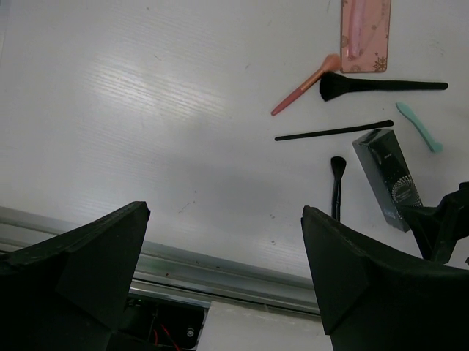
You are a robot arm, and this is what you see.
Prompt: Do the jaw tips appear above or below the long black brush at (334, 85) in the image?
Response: below

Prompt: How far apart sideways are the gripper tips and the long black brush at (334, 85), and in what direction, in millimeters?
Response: right by 141

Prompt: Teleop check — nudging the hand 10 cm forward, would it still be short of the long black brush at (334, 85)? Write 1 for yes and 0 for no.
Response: 1

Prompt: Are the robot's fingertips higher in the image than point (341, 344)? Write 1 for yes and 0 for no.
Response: 1

